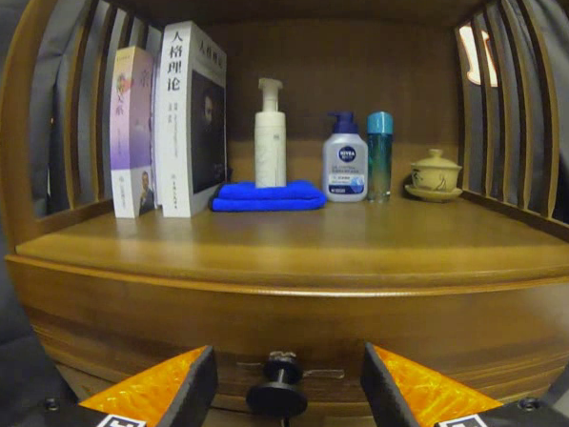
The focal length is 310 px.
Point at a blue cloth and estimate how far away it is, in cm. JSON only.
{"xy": [239, 198], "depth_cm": 35.8}
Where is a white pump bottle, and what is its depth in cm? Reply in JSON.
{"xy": [270, 119], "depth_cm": 39.3}
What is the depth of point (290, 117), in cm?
48.2
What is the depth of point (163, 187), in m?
0.327
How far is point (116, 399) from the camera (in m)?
0.083
